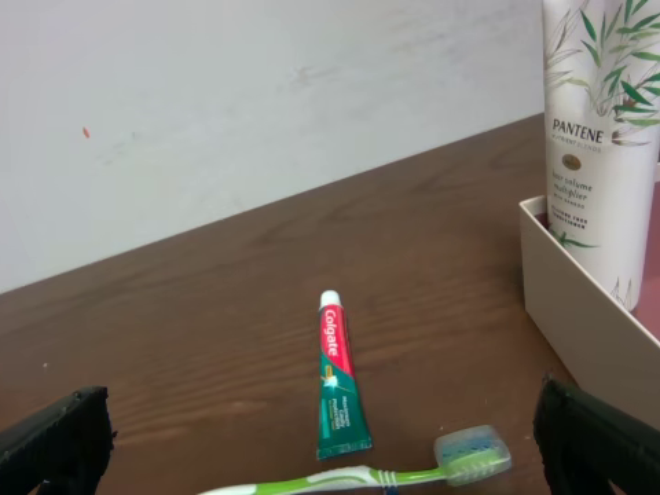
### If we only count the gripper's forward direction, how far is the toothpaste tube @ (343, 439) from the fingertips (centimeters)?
It's 12.3cm.

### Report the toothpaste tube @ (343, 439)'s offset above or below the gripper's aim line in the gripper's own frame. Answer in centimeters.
It's 15.3cm down in the gripper's frame.

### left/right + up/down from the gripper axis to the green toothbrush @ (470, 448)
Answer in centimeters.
The gripper should go 8.5cm right and 13.1cm down.

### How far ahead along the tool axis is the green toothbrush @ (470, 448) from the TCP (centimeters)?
Roughly 9.8cm ahead of the tips.

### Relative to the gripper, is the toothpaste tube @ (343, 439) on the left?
no

